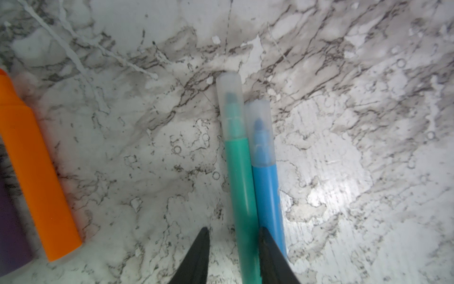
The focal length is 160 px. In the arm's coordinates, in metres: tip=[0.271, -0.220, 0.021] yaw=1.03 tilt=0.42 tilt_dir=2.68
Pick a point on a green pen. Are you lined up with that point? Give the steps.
Green pen: pixel (242, 187)
Where the gripper would land: (232, 230)
Error right in the image ≈ 0.007 m
Error up in the image ≈ 0.026 m
Image right, in the arm's axes = (cos(yaw), sin(yaw)) = (cos(1.03), sin(1.03)) = (0.515, 0.857)
Image up, in the arm's axes = (-sin(yaw), cos(yaw)) = (-0.857, 0.515)
Move = error right × image right + error up × image up = 0.007 × (0.515, 0.857) + 0.026 × (-0.857, 0.515) = (-0.019, 0.019) m
Goal = tip + move = (0.271, -0.220) + (-0.019, 0.019) = (0.252, -0.201) m
Distance to move = √((-0.019)² + 0.019²) = 0.027 m
Lined up (within 0.02 m)? 0.027 ≥ 0.02, so no
